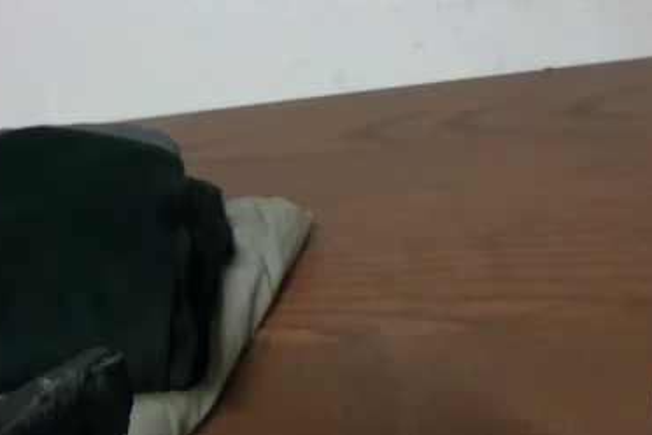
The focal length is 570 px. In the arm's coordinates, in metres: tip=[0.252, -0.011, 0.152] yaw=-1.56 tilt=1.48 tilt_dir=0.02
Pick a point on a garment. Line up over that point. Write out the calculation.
Garment: at (34, 249)
Spot straight below the gripper: below the picture
Gap right in the picture ≈ -0.170 m
Gap up in the picture ≈ 0.135 m
Picture right, in the arm's axes = (cos(yaw), sin(yaw)) = (cos(-1.56), sin(-1.56)) = (0.011, -1.000)
Picture up, in the arm's axes = (-sin(yaw), cos(yaw)) = (1.000, 0.011)
Move = gap right × picture right + gap up × picture up = -0.170 × (0.011, -1.000) + 0.135 × (1.000, 0.011) = (0.133, 0.171) m
New position = tip + move = (0.252, -0.011) + (0.133, 0.171) = (0.385, 0.160) m
Length of the move = √(0.133² + 0.171²) = 0.217 m
Lined up already (within 0.02 m)? 0.217 ≥ 0.02, so no
